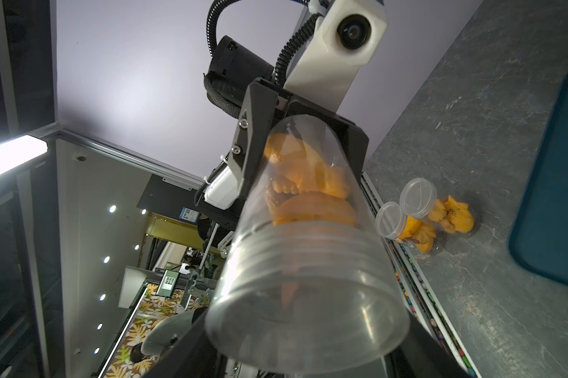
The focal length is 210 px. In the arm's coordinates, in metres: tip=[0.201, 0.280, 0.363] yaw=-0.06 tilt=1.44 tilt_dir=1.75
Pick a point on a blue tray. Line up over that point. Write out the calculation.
Blue tray: at (556, 243)
Going straight down, the gripper lands: right of the image
Gap right in the image: about 0.043 m, ignoring height (the point only appears left of the landing spot because of the viewpoint)
Gap up in the image: about 0.122 m
Image right, in the arm's axes = (cos(yaw), sin(yaw)) = (cos(-0.06), sin(-0.06)) = (0.998, -0.060)
Image up, in the arm's axes = (-sin(yaw), cos(yaw)) = (0.060, 0.998)
Move = gap right * image right + gap up * image up = 0.043 * (0.998, -0.060) + 0.122 * (0.060, 0.998) = (0.050, 0.119) m
New position = tip + move = (0.201, 0.280) + (0.050, 0.119) = (0.251, 0.399) m
Distance to move = sqrt(0.050^2 + 0.119^2) = 0.129 m
Already lined up (within 0.02 m)? 0.129 >= 0.02, so no
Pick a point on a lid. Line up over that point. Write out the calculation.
Lid: at (419, 193)
Going straight down, the gripper lands: right of the image
Gap right in the image: about -0.032 m
Gap up in the image: about 0.215 m
Image right, in the arm's axes = (cos(yaw), sin(yaw)) = (cos(-0.06), sin(-0.06)) = (0.998, -0.060)
Image up, in the arm's axes = (-sin(yaw), cos(yaw)) = (0.060, 0.998)
Move = gap right * image right + gap up * image up = -0.032 * (0.998, -0.060) + 0.215 * (0.060, 0.998) = (-0.019, 0.216) m
New position = tip + move = (0.201, 0.280) + (-0.019, 0.216) = (0.182, 0.496) m
Distance to move = sqrt((-0.019)^2 + 0.216^2) = 0.217 m
Already lined up (within 0.02 m)? 0.217 >= 0.02, so no
